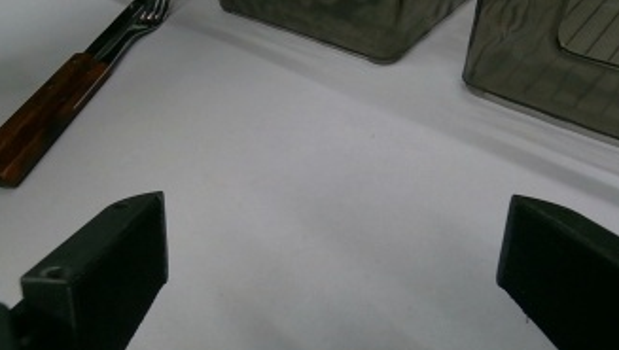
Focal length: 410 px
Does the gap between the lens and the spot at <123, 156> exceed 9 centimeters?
yes
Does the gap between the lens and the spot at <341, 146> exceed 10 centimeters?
yes
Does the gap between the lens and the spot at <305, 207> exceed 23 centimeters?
no
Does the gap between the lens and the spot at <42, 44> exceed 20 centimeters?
yes
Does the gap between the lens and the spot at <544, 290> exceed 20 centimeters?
no
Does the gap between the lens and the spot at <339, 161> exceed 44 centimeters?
no
